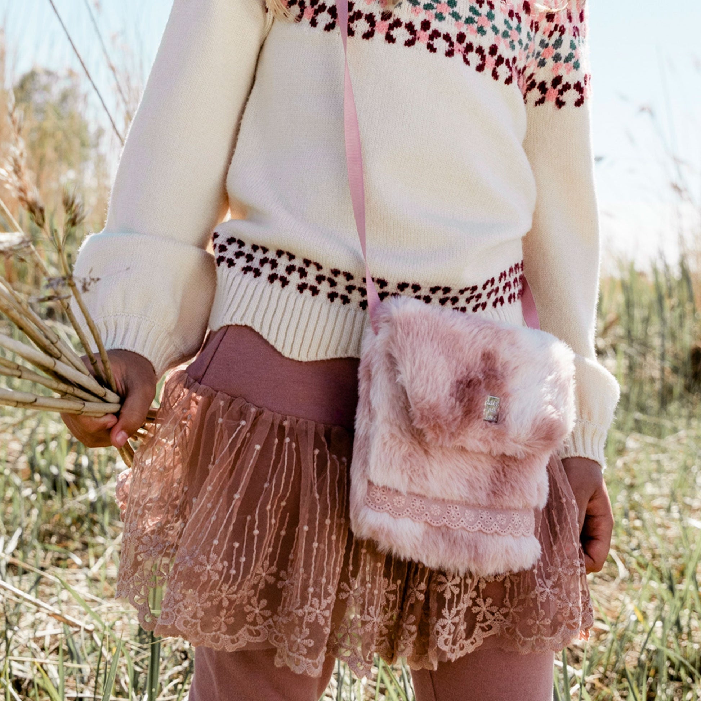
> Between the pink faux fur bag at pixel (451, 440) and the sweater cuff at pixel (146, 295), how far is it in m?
0.292 meters.
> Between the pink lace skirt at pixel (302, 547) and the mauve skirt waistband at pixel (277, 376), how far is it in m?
0.144 meters.
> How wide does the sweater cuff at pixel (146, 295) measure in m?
0.113 meters.
